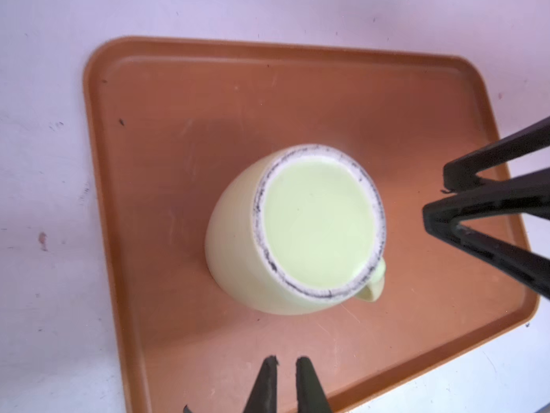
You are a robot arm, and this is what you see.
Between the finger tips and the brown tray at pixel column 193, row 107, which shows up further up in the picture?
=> the brown tray at pixel column 193, row 107
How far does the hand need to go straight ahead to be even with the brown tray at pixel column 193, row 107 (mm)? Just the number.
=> 149
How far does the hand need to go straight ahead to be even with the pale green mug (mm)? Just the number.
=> 23
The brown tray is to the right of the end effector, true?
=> no
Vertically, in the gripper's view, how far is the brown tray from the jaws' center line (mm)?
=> 72 up
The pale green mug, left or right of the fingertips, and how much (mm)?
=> 4 right
